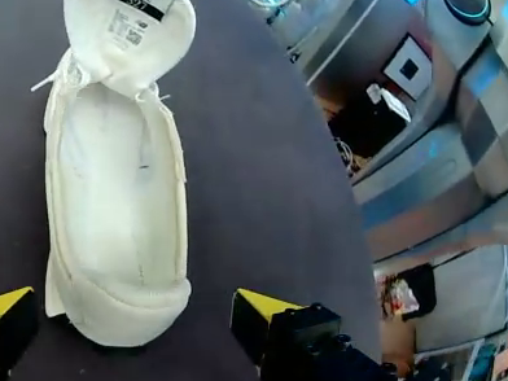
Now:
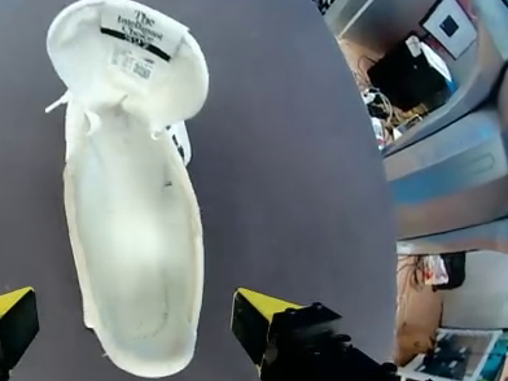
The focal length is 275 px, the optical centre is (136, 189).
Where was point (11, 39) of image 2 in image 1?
[2, 46]
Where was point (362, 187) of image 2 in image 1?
[332, 202]
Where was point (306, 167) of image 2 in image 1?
[277, 181]
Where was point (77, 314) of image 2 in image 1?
[39, 315]
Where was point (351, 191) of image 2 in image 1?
[323, 205]
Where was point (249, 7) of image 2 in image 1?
[222, 44]
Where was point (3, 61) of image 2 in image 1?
out of view
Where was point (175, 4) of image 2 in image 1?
hidden
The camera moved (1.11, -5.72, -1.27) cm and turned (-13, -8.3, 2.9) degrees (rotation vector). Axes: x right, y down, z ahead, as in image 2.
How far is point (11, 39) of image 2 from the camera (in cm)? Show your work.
Match in image 1: (2, 46)
Lens distortion: too large to triangulate
Estimated depth ≈ 29.0 cm
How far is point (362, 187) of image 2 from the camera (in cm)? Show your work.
Match in image 1: (332, 202)
Lens distortion: too large to triangulate
Estimated depth ≈ 27.0 cm
